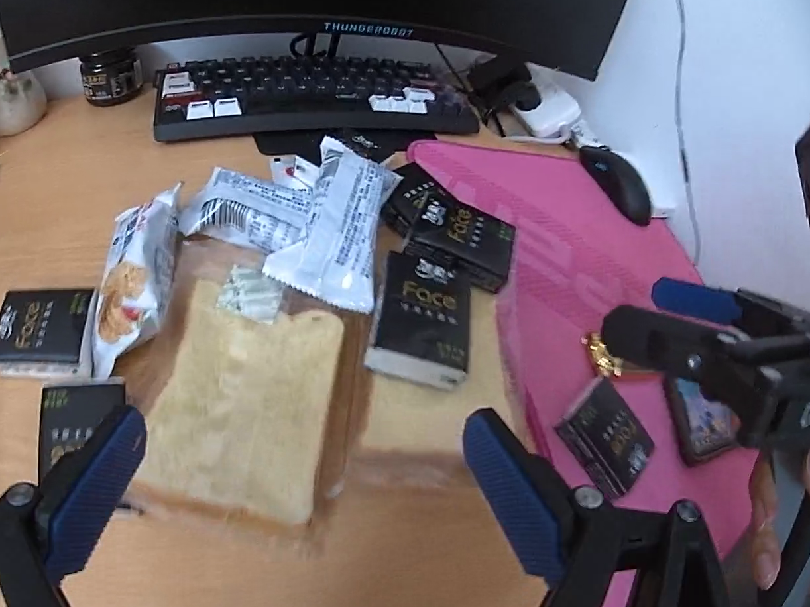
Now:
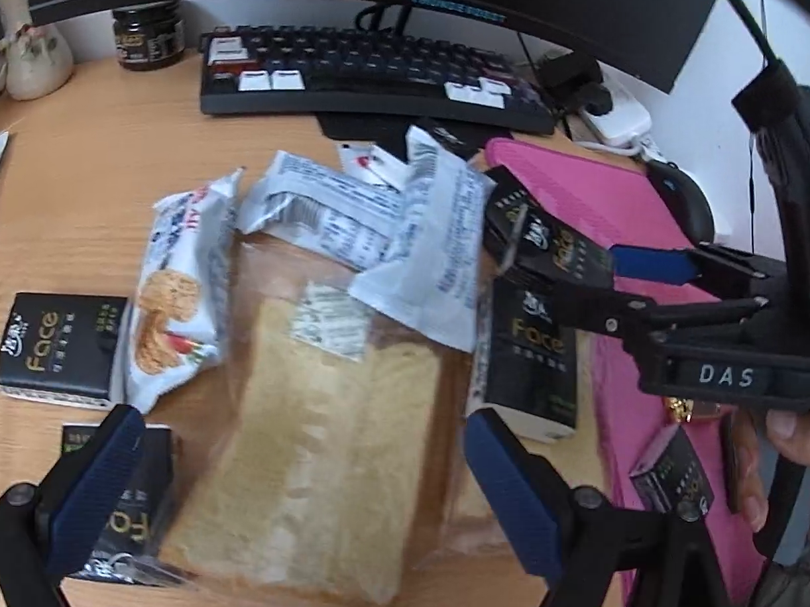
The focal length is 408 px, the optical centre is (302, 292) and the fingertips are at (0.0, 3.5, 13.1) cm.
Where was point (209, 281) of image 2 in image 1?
[154, 269]
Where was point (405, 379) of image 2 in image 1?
[314, 338]
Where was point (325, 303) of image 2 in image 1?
[245, 281]
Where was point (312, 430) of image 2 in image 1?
[234, 380]
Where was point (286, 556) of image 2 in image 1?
[212, 479]
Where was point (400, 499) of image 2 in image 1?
[310, 437]
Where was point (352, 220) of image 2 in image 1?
[271, 217]
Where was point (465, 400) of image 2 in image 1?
[364, 352]
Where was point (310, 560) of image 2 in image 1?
[232, 483]
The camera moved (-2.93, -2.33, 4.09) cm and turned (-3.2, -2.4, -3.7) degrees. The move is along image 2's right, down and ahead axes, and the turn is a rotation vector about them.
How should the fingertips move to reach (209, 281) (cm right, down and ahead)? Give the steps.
Match in image 1: (154, 269)
Lens distortion: small
Without the rotation = (154, 269) rotated by (3.2, 2.4, 3.7) degrees = (175, 238)
Disparity in y = 238 − 281 = -43 px
Pixels from centre = 238 − 292 = -54 px
Depth = (focal length × move down − pixels from centre × move ahead) ÷ disparity = (408 × (-2.33) − (-54) × 4.09) ÷ (-43) = (-950.64 − (-220.86)) ÷ (-43) = -729.78 ÷ (-43) = 17.0 cm
Right of the camera = (x − centre x) × depth ÷ focal length = (209 − 302) × 17.0 ÷ 408 = -3.9 cm
Down from the camera = (y − centre y) × depth ÷ focal length = (281 − 292) × 17.0 ÷ 408 = -0.5 cm
From the fingertips = (right, down, depth) − fingertips = (-3.9, -0.5, 17.0) − (0.0, 3.5, 13.1) = (-3.9, -4.0, 3.9) cm
Between the fingers? no
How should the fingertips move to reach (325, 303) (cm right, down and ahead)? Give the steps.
Match in image 1: (245, 281)
Lens distortion: small
Without the rotation = (245, 281) rotated by (3.2, 2.4, 3.7) degrees = (264, 255)
Disparity in x = 264 − 325 = -61 px
Pixels from centre = 264 − 302 = -38 px
Depth = (focal length × move right − pixels from centre × move ahead) ÷ disparity = (408 × (-2.93) − (-38) × 4.09) ÷ (-61) = (-1195.44 − (-155.42)) ÷ (-61) = -1040.02 ÷ (-61) = 17.0 cm
Right of the camera = (x − centre x) × depth ÷ focal length = (325 − 302) × 17.0 ÷ 408 = 1.0 cm
Down from the camera = (y − centre y) × depth ÷ focal length = (303 − 292) × 17.0 ÷ 408 = 0.5 cm
From the fingertips = (right, down, depth) − fingertips = (1.0, 0.5, 17.0) − (0.0, 3.5, 13.1) = (1.0, -3.0, 3.9) cm
Between the fingers? no
